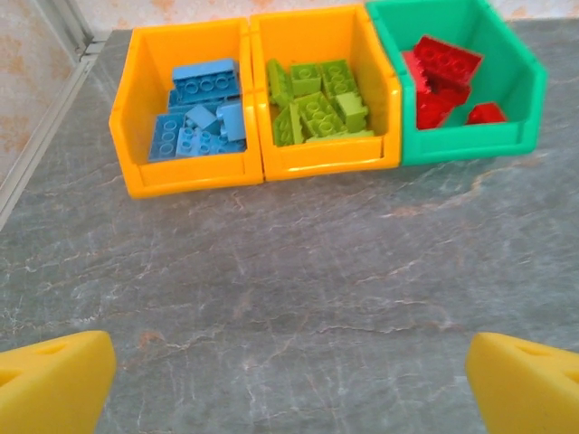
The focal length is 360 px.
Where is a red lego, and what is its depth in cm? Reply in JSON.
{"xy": [485, 113], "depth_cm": 33.4}
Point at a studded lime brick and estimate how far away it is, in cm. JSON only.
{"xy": [322, 122], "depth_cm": 35.2}
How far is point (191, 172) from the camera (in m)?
0.31
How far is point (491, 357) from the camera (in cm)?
8.4
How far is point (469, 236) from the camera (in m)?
0.30
